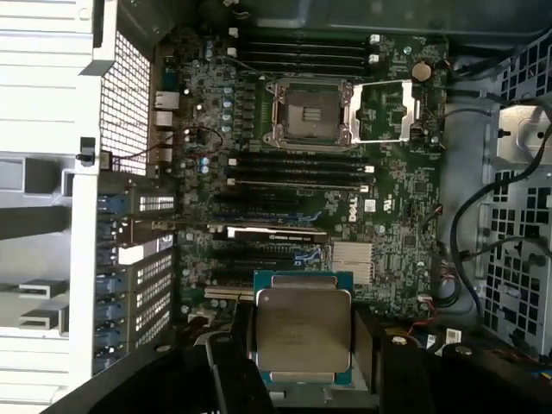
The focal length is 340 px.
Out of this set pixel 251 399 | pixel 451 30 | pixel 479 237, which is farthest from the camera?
pixel 479 237

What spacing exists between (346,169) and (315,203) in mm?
50

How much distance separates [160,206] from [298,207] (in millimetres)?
143

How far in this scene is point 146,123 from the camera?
0.328m

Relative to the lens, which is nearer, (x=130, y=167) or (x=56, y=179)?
(x=130, y=167)

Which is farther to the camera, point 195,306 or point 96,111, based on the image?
point 195,306

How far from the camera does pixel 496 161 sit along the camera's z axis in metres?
0.297

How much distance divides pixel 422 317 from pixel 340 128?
227 mm

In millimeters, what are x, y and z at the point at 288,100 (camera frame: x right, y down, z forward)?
(13, -119, 366)

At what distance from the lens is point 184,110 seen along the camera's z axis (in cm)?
36.5

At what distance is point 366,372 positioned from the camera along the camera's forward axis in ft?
0.415

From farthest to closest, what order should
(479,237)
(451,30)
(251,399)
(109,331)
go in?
(479,237)
(451,30)
(109,331)
(251,399)

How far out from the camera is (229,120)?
368 millimetres

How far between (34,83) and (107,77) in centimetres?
23.9

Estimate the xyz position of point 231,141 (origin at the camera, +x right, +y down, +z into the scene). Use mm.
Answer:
(-49, -76, 370)

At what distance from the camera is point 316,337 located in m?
0.155

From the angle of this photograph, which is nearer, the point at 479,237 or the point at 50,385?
the point at 479,237

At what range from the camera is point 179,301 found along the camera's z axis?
378mm

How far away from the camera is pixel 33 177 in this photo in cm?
36.6

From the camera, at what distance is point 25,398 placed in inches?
16.36

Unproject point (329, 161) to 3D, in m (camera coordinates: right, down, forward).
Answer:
(0.057, -0.053, 0.369)

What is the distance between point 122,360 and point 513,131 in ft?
1.080

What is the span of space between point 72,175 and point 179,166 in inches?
4.43
